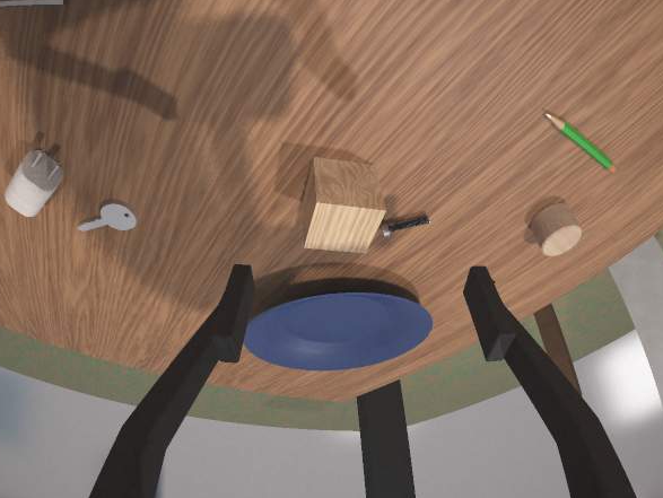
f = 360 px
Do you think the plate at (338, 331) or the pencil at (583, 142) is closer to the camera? The pencil.
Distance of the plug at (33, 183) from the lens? 153 millimeters.
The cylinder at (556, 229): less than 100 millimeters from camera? No.
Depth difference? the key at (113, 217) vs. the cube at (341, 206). 35 millimeters.
